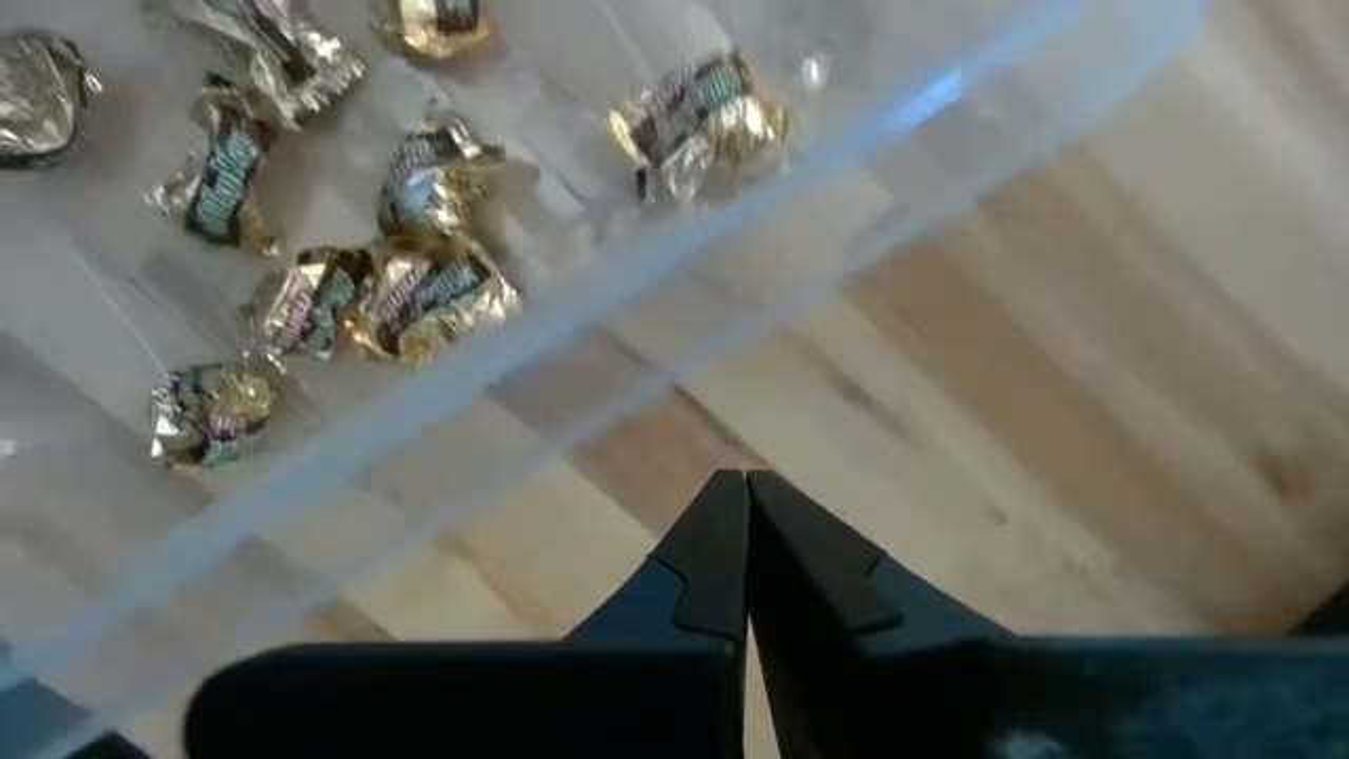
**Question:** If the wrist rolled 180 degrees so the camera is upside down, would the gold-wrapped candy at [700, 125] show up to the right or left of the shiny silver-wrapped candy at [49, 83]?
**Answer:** left

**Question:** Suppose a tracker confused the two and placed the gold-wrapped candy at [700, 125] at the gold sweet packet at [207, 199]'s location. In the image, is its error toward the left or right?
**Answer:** left

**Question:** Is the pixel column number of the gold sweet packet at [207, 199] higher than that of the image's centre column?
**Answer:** no

